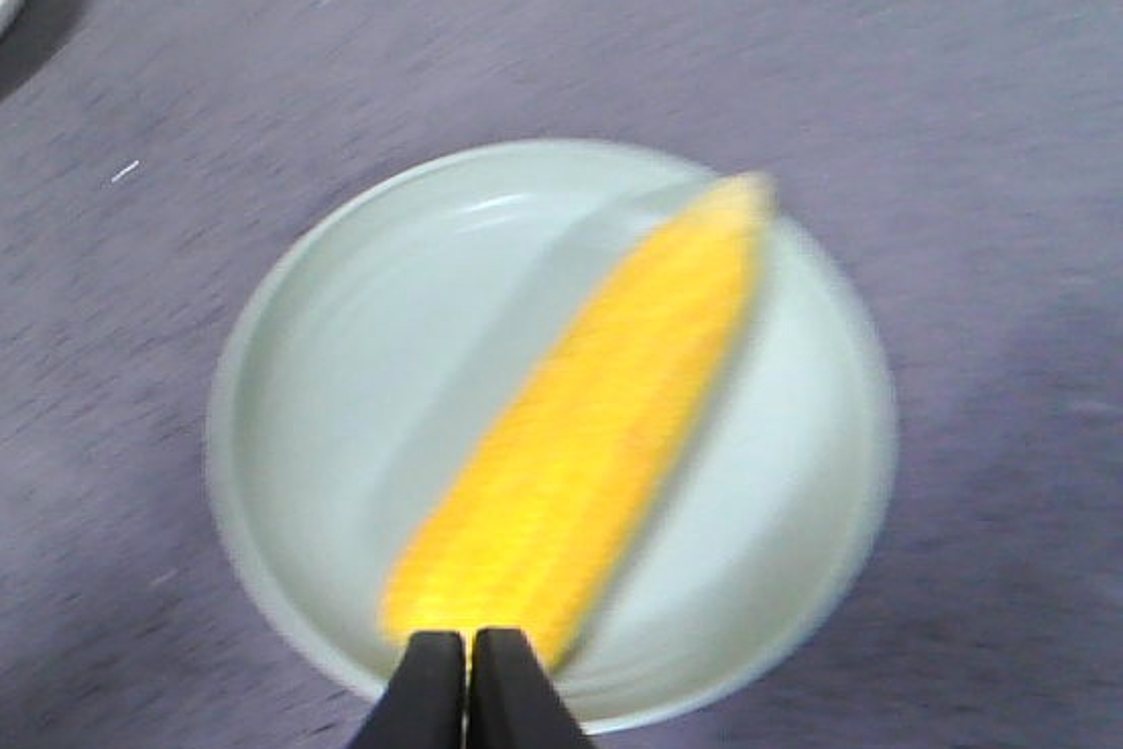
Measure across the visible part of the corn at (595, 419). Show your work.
Real span ≈ 4.6 cm
Edge pixels: (530, 381), (672, 465)
Apparent span = √((672 - 530)² + (465 - 381)²) = 165 px
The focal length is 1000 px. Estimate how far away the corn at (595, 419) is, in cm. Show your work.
Distance = focal length × real span / apparent span = 1000 × 4.6 / 165 = 27.9 cm
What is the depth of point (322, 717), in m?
0.28
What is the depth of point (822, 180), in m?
0.37
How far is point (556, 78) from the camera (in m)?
0.39
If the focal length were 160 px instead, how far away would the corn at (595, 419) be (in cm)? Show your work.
Distance = focal length × real span / apparent span = 160 × 4.6 / 165 = 4.5 cm
